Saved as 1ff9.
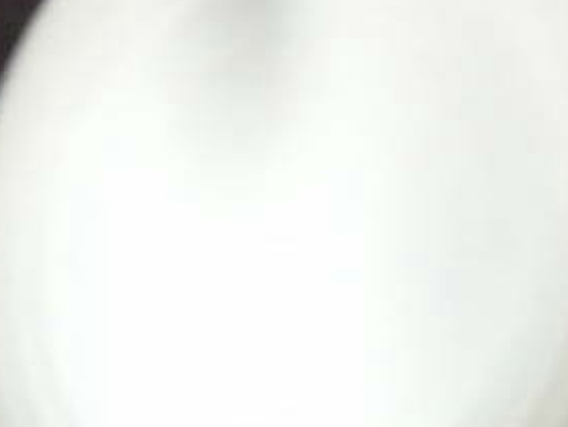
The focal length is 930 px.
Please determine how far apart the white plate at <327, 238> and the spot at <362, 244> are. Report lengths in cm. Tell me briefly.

Around 1 cm, point to point.

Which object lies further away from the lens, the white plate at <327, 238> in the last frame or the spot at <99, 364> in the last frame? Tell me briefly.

Looks like the white plate at <327, 238> in the last frame.

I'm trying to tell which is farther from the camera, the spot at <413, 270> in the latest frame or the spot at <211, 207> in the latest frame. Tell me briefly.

The farther one is the spot at <413, 270> in the latest frame.

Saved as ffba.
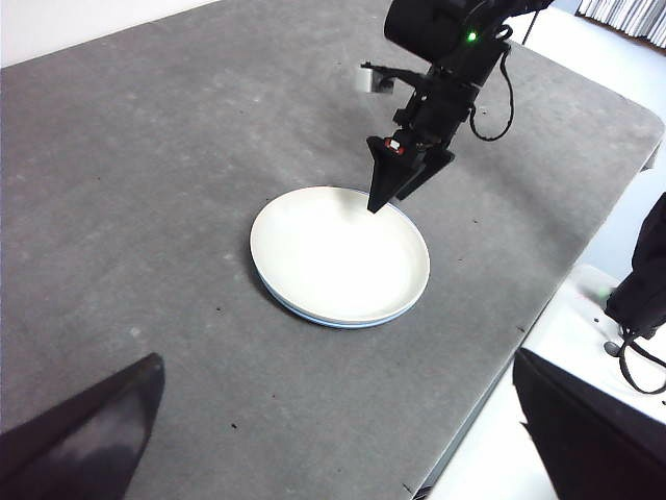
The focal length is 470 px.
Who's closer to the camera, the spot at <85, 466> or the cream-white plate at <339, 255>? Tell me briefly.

The spot at <85, 466>, it seems.

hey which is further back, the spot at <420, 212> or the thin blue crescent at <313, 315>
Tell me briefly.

The spot at <420, 212>, I'd say.

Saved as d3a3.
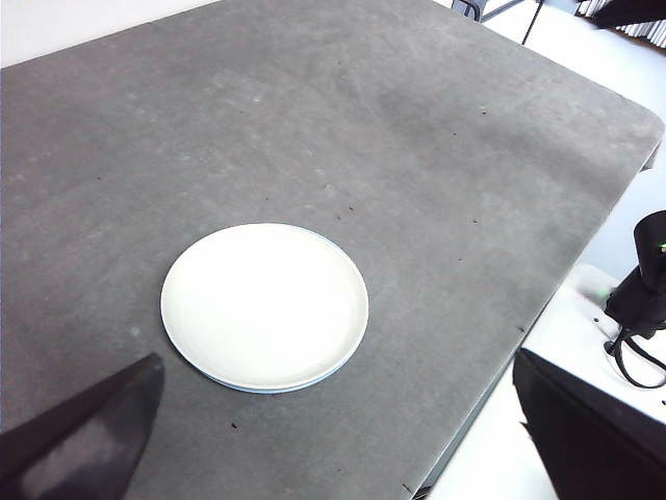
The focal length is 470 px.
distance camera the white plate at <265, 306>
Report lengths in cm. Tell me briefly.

The camera is 49 cm from the white plate at <265, 306>.

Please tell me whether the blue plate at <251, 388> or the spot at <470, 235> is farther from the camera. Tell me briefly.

The spot at <470, 235> sits farther back.

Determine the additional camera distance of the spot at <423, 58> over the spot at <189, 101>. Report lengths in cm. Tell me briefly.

18 cm.

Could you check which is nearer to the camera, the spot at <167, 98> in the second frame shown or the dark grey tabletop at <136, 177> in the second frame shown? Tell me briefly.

The dark grey tabletop at <136, 177> in the second frame shown is closest.

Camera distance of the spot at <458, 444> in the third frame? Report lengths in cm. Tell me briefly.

It's 44 cm away.

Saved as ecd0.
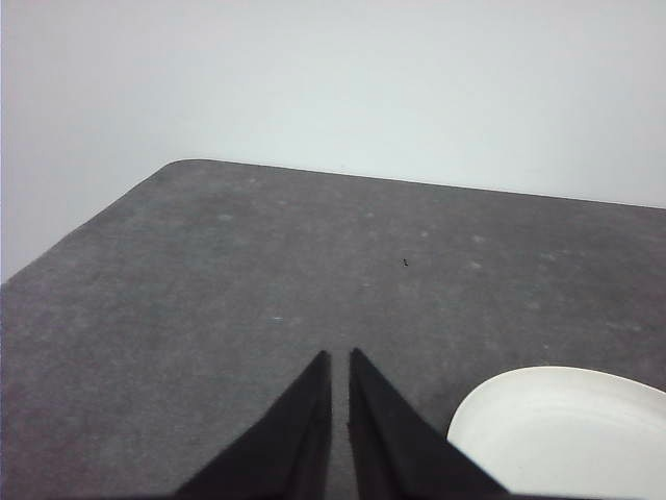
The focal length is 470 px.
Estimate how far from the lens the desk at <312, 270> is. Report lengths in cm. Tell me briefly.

The desk at <312, 270> sits about 46 cm away.

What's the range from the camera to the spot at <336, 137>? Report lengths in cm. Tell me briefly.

Depth: 71 cm.

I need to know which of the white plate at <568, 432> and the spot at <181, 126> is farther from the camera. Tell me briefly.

Probably the spot at <181, 126>.

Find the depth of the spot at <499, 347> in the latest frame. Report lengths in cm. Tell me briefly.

That's 38 cm.

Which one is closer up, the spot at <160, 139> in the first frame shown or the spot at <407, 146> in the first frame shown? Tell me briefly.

The spot at <160, 139> in the first frame shown, by the look of it.

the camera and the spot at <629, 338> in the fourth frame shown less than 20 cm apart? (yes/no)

no

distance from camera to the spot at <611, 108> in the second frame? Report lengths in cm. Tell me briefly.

87 cm, roughly.

